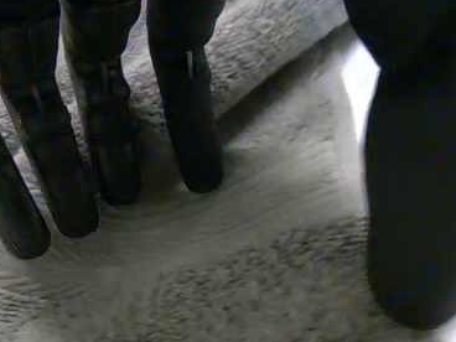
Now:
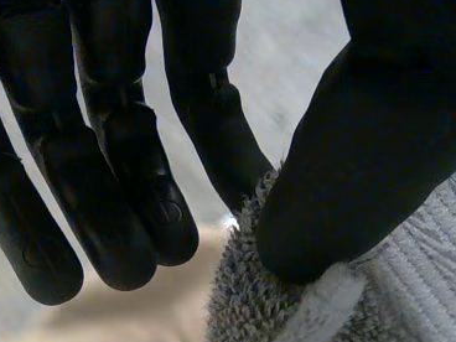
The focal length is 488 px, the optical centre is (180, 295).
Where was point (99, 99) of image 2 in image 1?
moved
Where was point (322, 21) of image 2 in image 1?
out of view
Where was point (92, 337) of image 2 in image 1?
out of view
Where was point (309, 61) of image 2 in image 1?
out of view
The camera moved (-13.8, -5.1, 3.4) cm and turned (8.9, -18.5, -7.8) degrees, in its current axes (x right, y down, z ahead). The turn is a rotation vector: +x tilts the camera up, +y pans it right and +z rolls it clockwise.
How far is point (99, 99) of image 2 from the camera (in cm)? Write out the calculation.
Same point in image 1: it moved, so can't triangulate
Depth by eye ≈ 12.9 cm
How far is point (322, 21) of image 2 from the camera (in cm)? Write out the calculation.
Same point in image 1: out of view, so can't triangulate
Depth by eye ≈ 72.1 cm
